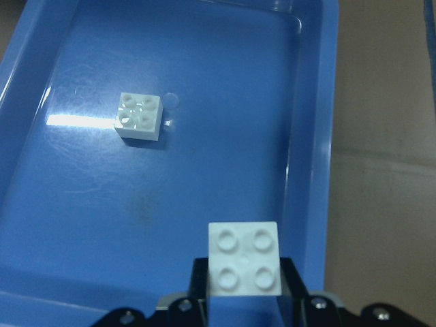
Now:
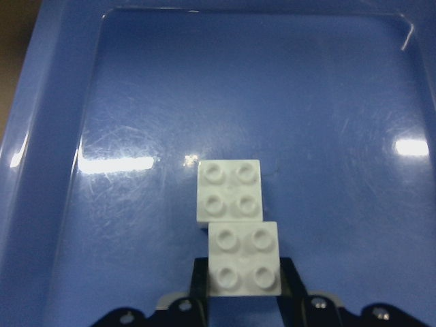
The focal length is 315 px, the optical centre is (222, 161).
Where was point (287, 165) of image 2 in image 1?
[186, 105]
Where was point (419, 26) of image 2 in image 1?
[304, 24]
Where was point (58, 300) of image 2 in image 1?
[26, 163]
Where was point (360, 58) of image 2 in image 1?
[256, 42]
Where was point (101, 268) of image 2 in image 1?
[55, 149]
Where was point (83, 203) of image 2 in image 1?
[49, 109]
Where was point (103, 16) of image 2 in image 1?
out of view
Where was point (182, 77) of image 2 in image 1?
[129, 37]
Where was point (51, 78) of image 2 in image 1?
[38, 25]
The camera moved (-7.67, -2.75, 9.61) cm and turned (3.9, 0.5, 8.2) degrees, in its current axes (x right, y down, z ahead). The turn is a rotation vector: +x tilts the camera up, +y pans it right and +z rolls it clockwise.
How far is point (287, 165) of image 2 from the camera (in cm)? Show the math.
Same point in image 1: (186, 105)
Lens distortion: small
With the camera's turn undone = (186, 105) rotated by (-3.9, -0.5, -8.2) degrees = (178, 133)
Disparity in x = 178 - 287 = -109 px
Pixels from centre = 178 - 222 = -44 px
Depth = (focal length × move right - pixels from centre × move ahead) / disparity = (315 × (-7.67) - (-44) × 9.61) / (-109) = (-2416.05 - (-422.84)) / (-109) = -1993.21 / (-109) = 18.3 cm
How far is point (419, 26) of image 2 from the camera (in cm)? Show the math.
Same point in image 1: (304, 24)
Lens distortion: small
With the camera's turn undone = (304, 24) rotated by (-3.9, -0.5, -8.2) degrees = (281, 39)
Disparity in x = 281 - 419 = -138 px
Pixels from centre = 281 - 222 = 59 px
Depth = (focal length × move right - pixels from centre × move ahead) / disparity = (315 × (-7.67) - 59 × 9.61) / (-138) = (-2416.05 - 566.99) / (-138) = -2983.04 / (-138) = 21.6 cm
